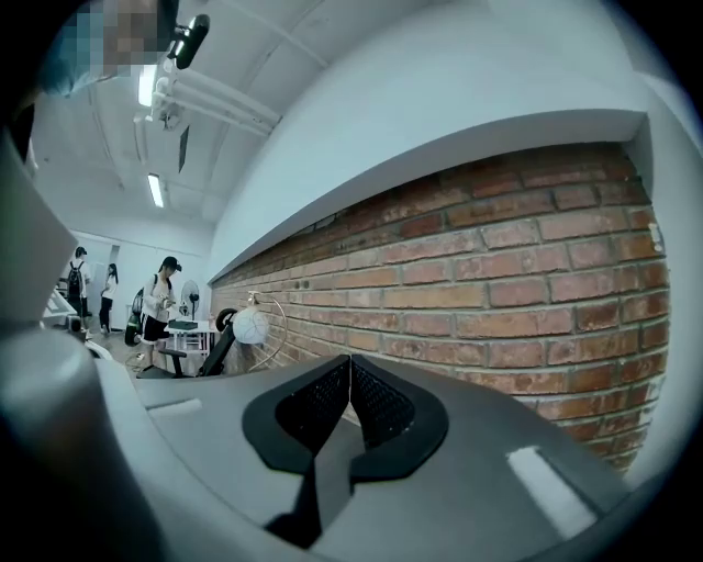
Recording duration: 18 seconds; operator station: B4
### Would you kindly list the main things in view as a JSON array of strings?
["brick wall", "gripper jaws", "people", "ceiling lights", "ceiling pipes", "fan", "table", "white round object", "backpack"]

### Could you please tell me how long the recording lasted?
18 seconds.

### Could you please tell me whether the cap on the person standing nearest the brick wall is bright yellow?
No, the cap is black.

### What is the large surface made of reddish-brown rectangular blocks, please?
A brick wall.

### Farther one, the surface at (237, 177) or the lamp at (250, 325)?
The surface at (237, 177)

